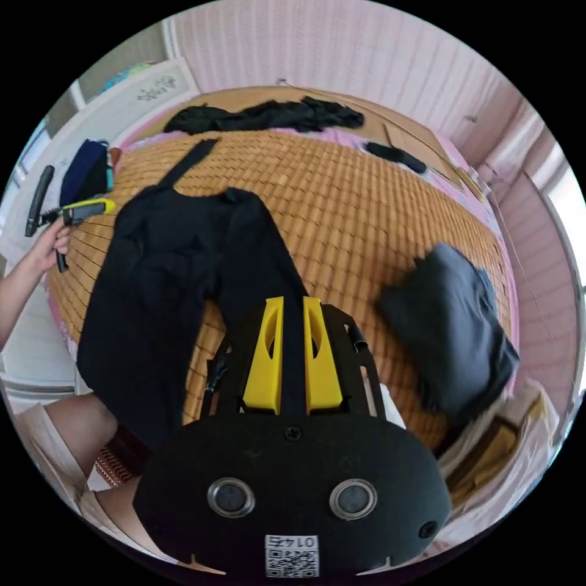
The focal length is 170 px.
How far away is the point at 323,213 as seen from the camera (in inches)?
13.42

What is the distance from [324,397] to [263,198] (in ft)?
1.32

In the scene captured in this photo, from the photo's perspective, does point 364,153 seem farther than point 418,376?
Yes

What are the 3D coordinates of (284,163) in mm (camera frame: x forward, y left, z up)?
(385, 16, 375)

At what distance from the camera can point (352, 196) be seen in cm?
35.8

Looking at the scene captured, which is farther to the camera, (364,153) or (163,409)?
(364,153)

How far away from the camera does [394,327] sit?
0.876 feet

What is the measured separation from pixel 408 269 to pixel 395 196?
0.745 feet

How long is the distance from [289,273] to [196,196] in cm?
32.6

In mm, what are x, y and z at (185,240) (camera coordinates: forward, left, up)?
(318, 227, 129)

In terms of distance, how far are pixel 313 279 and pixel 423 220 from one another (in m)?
0.38

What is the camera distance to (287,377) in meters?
0.25

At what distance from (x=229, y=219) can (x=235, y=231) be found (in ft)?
0.12

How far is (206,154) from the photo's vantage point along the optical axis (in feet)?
1.33

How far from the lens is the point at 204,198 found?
350 millimetres

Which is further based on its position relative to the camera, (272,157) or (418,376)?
(272,157)

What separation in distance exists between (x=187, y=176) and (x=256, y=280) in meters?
0.43

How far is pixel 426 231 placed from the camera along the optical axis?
346mm

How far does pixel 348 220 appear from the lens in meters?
0.34

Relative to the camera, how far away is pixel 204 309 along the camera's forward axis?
0.934 ft

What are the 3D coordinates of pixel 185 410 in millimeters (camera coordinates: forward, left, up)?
(238, 188, -200)
